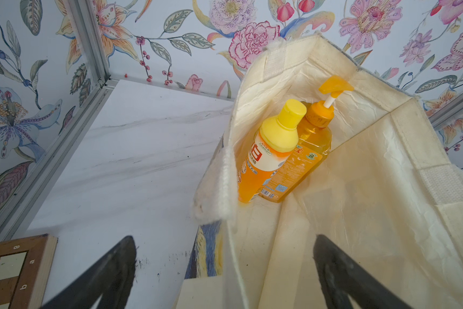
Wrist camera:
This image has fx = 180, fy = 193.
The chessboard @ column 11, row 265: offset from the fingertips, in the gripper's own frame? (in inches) 10.8 inches left; 5.7 inches down; 3.0 inches forward.
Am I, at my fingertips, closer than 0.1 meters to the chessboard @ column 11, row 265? Nope.
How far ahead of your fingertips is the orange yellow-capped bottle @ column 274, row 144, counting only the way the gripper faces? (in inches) 5.7 inches.
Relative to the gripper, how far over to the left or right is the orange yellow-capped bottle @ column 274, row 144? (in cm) 6.2 centimeters right.
